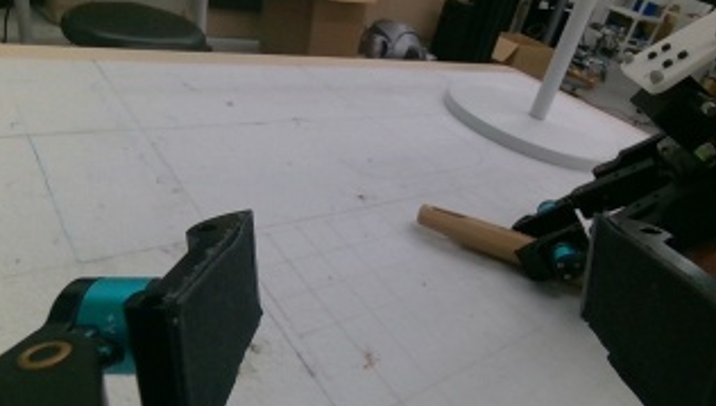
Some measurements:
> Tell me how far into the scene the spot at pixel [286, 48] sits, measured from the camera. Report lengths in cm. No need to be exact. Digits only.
245
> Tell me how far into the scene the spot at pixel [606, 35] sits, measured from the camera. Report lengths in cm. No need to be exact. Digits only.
440
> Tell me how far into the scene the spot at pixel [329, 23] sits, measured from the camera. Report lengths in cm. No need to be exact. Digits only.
228
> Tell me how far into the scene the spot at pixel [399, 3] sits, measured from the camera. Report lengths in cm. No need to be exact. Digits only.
306
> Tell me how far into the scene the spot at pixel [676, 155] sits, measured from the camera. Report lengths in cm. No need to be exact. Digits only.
25
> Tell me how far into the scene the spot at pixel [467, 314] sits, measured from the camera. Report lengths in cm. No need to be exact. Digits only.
25
